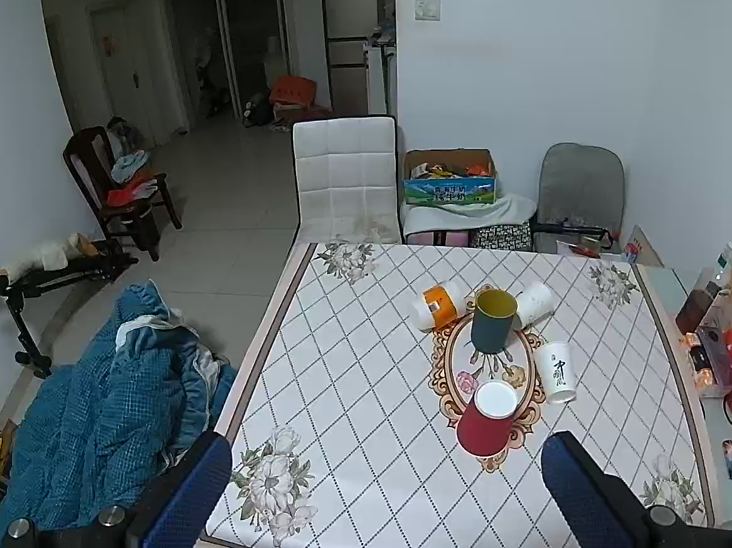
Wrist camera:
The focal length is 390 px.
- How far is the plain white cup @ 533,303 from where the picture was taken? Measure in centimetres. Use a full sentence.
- The estimated depth of the plain white cup @ 533,303 from the camera is 73.8 cm.
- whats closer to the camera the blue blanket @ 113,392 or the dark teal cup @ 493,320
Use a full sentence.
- Of the blue blanket @ 113,392 and the dark teal cup @ 493,320, the shallower in depth is the dark teal cup.
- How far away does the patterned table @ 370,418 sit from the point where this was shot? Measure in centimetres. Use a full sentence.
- In camera coordinates, the patterned table @ 370,418 has a depth of 64.4 cm.
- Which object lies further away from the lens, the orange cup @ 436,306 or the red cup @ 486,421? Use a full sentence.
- Comparing the orange cup @ 436,306 with the red cup @ 486,421, the object at greater depth is the orange cup.
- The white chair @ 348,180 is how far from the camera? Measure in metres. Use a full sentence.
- Relative to the camera, the white chair @ 348,180 sits at a depth of 1.522 m.
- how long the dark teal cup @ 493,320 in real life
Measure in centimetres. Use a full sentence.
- End to end, the dark teal cup @ 493,320 spans about 12.7 cm.
